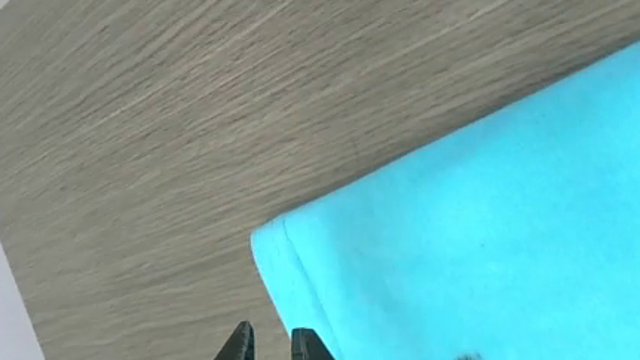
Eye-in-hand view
The fingertips would draw level with the turquoise cloth near [570, 240] after a forward move of 40 mm.
From the hand's current position, the turquoise cloth near [570, 240] is to the right.
